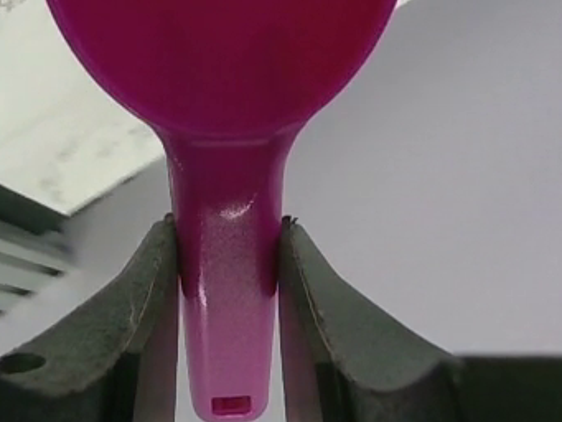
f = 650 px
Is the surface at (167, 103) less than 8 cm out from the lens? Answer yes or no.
No.
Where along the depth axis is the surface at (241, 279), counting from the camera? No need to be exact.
14 cm.
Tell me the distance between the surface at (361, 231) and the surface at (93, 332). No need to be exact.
39 cm.
